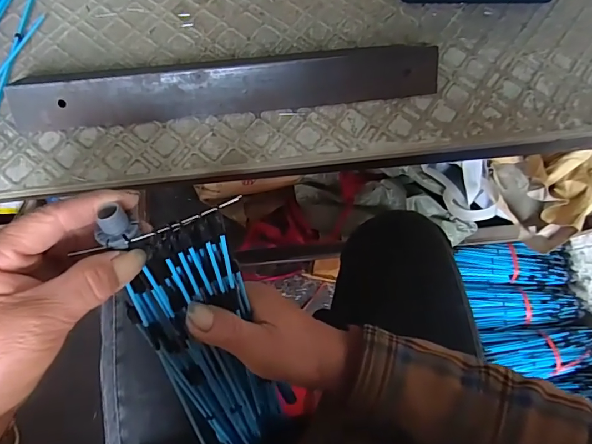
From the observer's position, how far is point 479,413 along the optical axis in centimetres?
28.0

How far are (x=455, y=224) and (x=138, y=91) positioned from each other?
753mm

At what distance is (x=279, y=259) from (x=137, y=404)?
25.04 inches

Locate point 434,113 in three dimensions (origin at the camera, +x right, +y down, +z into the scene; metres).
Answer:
(0.106, -0.085, 0.323)

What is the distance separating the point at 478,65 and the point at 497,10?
0.197 ft

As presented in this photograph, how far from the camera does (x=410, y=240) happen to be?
0.538m

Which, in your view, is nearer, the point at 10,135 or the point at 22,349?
the point at 22,349

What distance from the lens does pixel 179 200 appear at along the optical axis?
3.441 ft

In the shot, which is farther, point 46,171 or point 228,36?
point 228,36

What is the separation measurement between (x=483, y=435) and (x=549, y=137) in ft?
0.707

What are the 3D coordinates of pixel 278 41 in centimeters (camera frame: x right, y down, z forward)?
(-1.5, -14.8, 33.1)

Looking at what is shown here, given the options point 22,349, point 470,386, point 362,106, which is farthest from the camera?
point 362,106

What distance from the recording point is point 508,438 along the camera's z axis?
274 millimetres

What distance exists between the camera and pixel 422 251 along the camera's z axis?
530 mm

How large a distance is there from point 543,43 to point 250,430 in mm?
392

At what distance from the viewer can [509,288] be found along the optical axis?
0.972 m

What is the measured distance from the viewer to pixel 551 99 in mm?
328

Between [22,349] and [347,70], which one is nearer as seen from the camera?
[22,349]

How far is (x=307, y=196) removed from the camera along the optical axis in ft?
3.276

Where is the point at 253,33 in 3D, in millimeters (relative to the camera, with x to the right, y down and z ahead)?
(-35, -156, 332)

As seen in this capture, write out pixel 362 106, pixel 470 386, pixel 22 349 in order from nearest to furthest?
pixel 22 349, pixel 470 386, pixel 362 106

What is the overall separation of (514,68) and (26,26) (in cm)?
39.6

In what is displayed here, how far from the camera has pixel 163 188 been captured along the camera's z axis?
1.039 m
